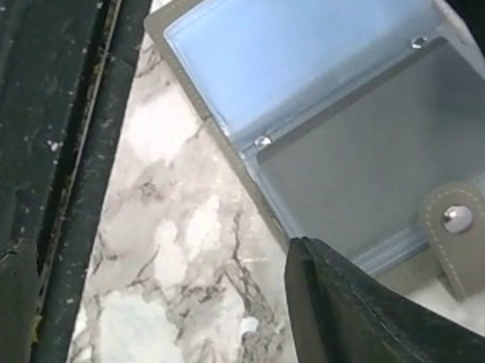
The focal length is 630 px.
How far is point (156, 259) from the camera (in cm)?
26.0
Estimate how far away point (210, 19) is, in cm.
27.1
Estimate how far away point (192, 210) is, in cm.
26.2
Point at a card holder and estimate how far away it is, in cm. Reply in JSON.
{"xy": [349, 104], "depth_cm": 24.2}
